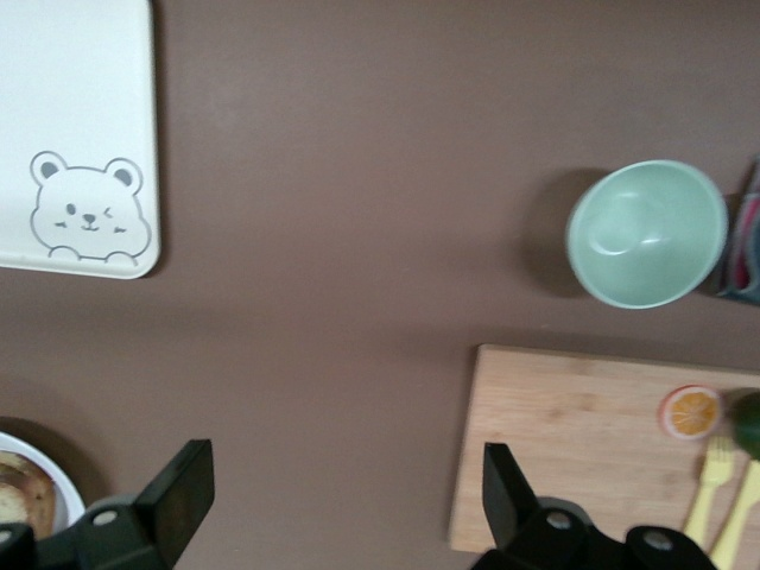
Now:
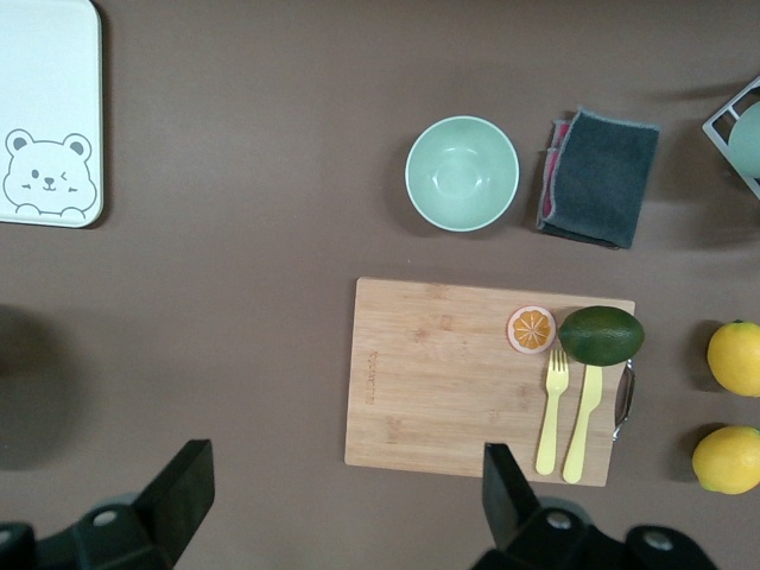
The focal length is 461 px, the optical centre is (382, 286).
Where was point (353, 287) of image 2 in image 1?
[473, 356]
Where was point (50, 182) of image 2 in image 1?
[91, 220]
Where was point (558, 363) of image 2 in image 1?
[719, 452]
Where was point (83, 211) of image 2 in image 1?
[134, 257]
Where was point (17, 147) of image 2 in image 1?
[46, 175]
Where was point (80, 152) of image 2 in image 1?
[127, 182]
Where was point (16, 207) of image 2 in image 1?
[48, 250]
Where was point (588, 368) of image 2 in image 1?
[754, 458]
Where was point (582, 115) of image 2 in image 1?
out of view
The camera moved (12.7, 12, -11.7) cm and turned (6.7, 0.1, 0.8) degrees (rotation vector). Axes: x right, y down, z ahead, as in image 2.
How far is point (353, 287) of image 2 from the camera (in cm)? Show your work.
In image 1: (473, 356)
Lens distortion: small
With the camera's turn undone = (473, 356) rotated by (-6.7, -0.1, -0.8) degrees = (476, 411)
Parallax in y = 411 - 287 = 124 px
Pixels from centre = 411 - 286 = 125 px
Depth = (focal length * move down - pixels from centre * move ahead) / parallax = (461 * 12 - 125 * (-11.7)) / 124 = (5532 - (-1462.5)) / 124 = 6994.5 / 124 = 56.4 cm
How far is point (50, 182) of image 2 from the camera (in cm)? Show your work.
In image 1: (91, 220)
Lens distortion: small
With the camera's turn undone = (91, 220) rotated by (-6.7, -0.1, -0.8) degrees = (92, 278)
Parallax in y = 278 - 182 = 96 px
Pixels from centre = 278 - 286 = -8 px
Depth = (focal length * move down - pixels from centre * move ahead) / parallax = (461 * 12 - (-8) * (-11.7)) / 96 = (5532 - 93.6) / 96 = 5438.4 / 96 = 56.6 cm
